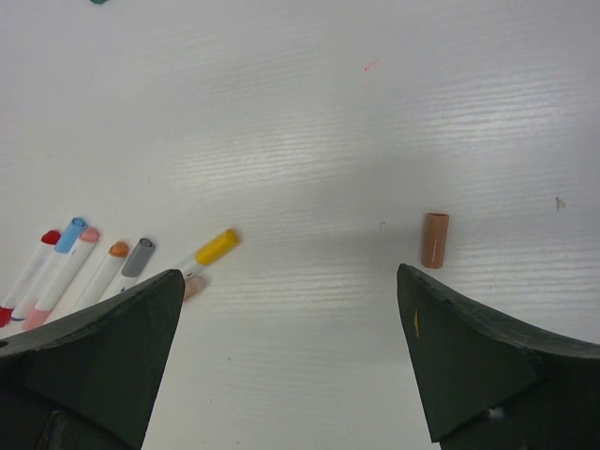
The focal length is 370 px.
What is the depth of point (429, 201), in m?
0.211
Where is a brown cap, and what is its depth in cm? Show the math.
Pixel: (436, 220)
Edge pixels: (430, 267), (437, 213)
Apparent size = √((437 − 430)² + (267 − 213)²) = 54 px
Real size ≈ 3.1 cm
Distance from the camera = focal length × real size / apparent size = 370 × 3.1 / 54 = 21.2 cm
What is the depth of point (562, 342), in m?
0.073
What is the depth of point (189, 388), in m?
0.286
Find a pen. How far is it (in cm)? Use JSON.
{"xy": [78, 224], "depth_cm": 28.5}
